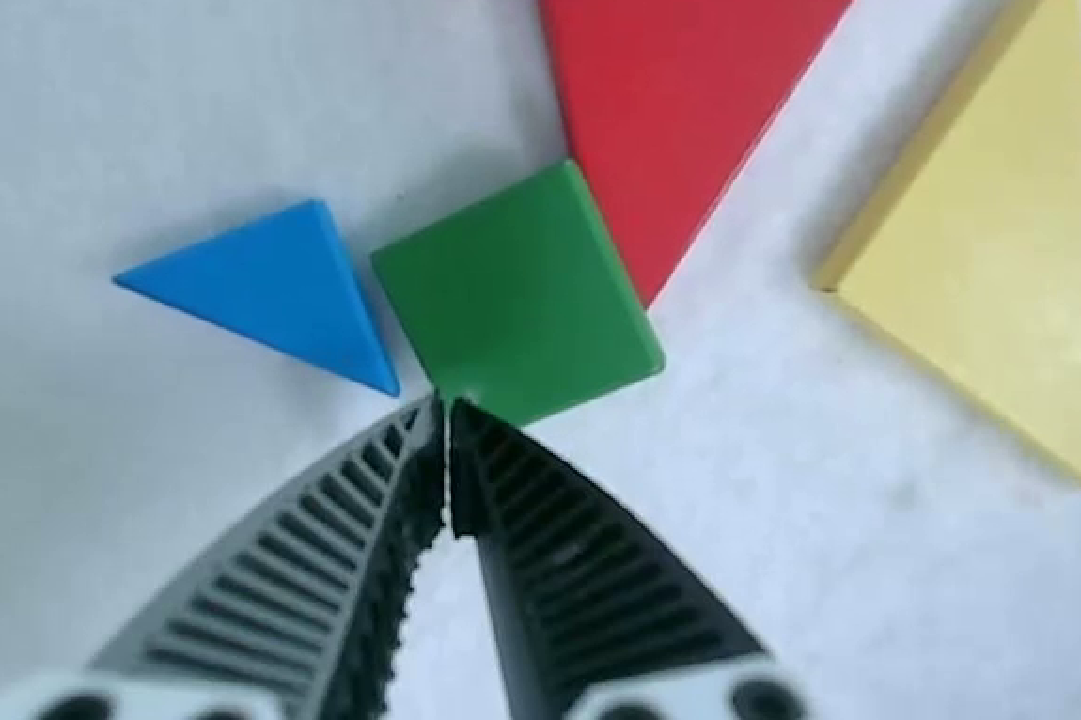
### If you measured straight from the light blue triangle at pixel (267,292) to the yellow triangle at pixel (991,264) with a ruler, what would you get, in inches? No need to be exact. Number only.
4

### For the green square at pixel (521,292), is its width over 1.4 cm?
yes

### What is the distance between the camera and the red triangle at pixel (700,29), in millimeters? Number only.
128

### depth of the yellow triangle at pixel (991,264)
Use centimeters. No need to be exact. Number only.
13

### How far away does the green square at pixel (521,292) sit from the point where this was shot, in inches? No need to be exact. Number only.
5

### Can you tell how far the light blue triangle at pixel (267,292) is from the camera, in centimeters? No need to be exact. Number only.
13

